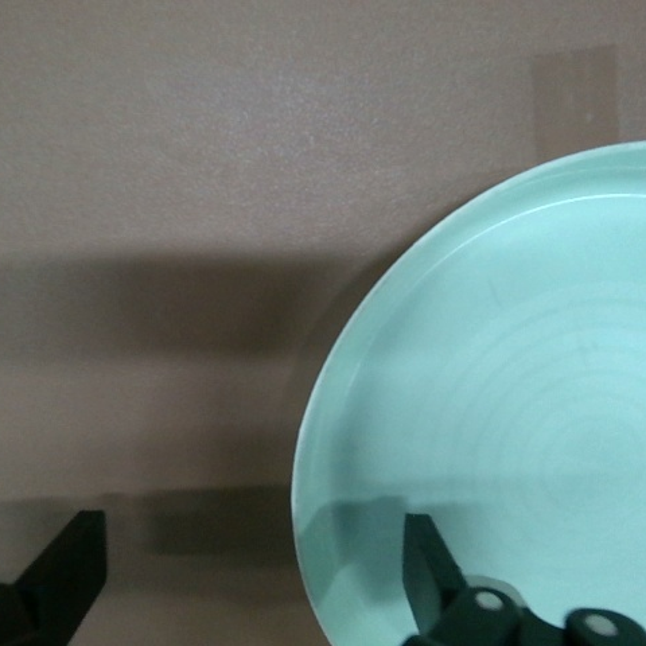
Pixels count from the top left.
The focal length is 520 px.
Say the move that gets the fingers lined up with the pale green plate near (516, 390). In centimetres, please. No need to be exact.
right by 8 and up by 5
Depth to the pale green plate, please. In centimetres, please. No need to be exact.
15
